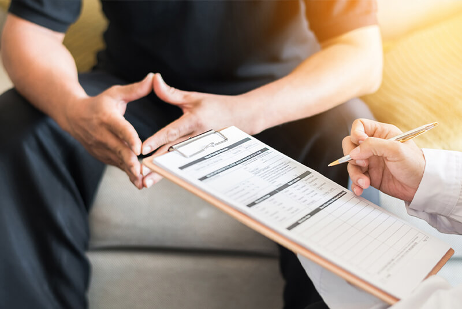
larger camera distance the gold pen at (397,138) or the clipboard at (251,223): gold pen
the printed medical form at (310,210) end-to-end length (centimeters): 28
